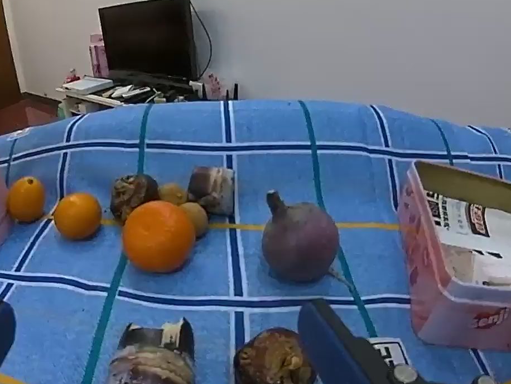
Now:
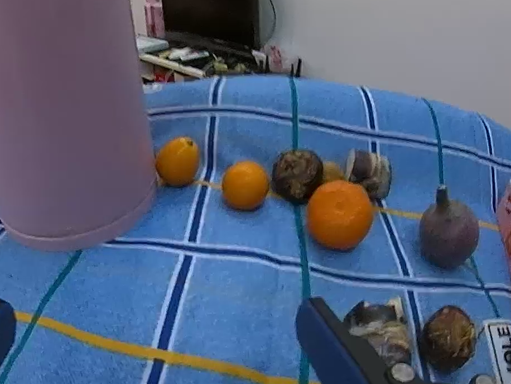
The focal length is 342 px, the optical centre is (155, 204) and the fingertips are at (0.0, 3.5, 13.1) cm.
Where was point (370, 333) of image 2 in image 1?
[120, 357]
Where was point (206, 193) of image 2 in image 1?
[48, 226]
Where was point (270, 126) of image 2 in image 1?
[117, 155]
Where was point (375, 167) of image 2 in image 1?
[214, 183]
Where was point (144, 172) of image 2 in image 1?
out of view
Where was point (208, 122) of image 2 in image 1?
[61, 159]
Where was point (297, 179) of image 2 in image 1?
[127, 205]
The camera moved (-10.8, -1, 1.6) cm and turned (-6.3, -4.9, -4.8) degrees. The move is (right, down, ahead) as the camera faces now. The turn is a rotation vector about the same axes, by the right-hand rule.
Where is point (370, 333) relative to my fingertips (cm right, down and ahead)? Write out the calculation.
Same point in image 1: (120, 357)
Lens distortion: too large to triangulate
Depth by eye ≈ 13.0 cm
Right of the camera ≈ 10.2 cm
Down from the camera ≈ 6.1 cm
Offset = (right, down, depth) − fingertips = (10.2, 6.1, 13.0) − (0.0, 3.5, 13.1) = (10.2, 2.6, -0.1) cm
Would closing now pinch that exact spot? no
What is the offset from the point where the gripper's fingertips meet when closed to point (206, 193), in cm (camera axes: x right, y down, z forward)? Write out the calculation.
Same point in image 1: (48, 226)
Lens distortion: small
With the camera's turn undone = (48, 226) rotated by (6.3, 4.9, 4.8) degrees = (79, 181)
Disparity in x = 79 − 206 = -127 px
Pixels from centre = 79 − 155 = -76 px
Depth = (focal length × move right − pixels from centre × move ahead) / disparity = (342 × (-10.8) − (-76) × 1.6) / (-127) = (-3693.6 − (-121.6)) / (-127) = -3572 / (-127) = 28.1 cm
Right of the camera = (x − centre x) × depth / focal length = (206 − 155) × 28.1 / 342 = 4.2 cm
Down from the camera = (y − centre y) × depth / focal length = (193 − 204) × 28.1 / 342 = -0.9 cm
Offset = (right, down, depth) − fingertips = (4.2, -0.9, 28.1) − (0.0, 3.5, 13.1) = (4.2, -4.4, 15.0) cm
Would closing now pinch that exact spot? no
